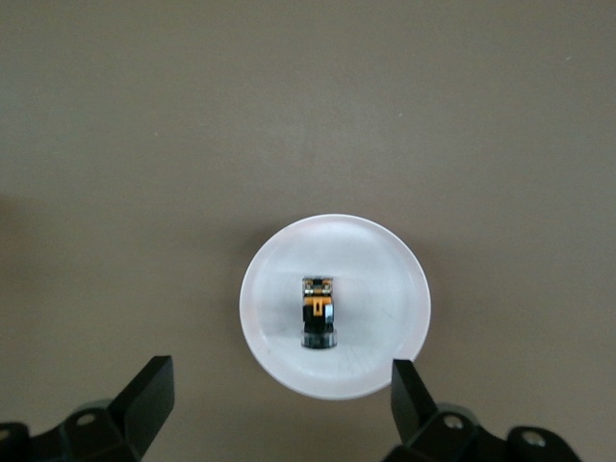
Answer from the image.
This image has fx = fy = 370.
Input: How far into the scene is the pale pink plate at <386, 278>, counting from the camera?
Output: 36.3 centimeters
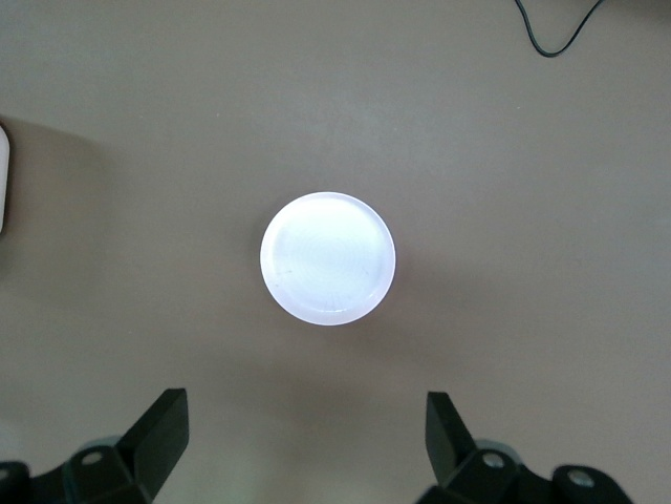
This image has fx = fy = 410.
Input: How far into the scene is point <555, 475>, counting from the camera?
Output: 9.9 centimeters
